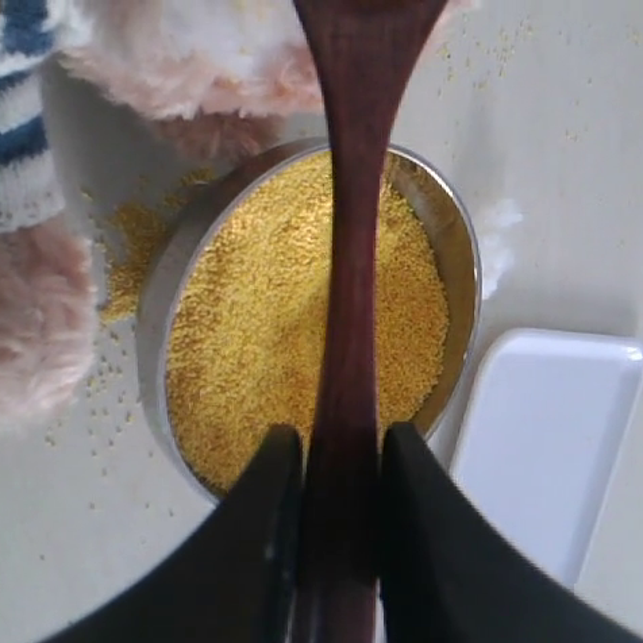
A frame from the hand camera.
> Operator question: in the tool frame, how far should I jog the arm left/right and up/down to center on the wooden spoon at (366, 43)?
right by 0.4 cm, then up by 7.2 cm
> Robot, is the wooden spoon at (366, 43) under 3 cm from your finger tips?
no
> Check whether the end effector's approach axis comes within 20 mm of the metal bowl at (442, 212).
no
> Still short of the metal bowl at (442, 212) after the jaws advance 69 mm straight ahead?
yes
